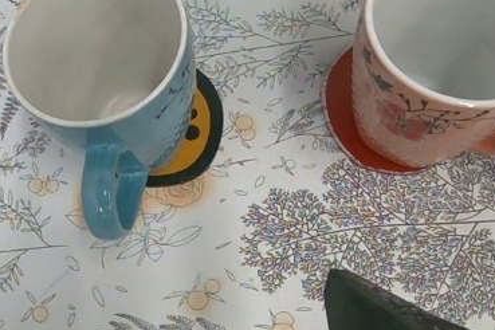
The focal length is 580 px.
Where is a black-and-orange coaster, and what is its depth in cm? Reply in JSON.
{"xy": [189, 164], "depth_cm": 33.6}
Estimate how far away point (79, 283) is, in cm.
32.7
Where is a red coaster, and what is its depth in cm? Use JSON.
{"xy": [338, 82], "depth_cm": 33.4}
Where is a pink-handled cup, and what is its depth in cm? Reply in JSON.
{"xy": [474, 23], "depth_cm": 26.9}
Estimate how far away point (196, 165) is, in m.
0.335
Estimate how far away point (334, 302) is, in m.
0.144
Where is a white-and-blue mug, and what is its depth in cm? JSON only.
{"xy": [98, 59], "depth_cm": 31.7}
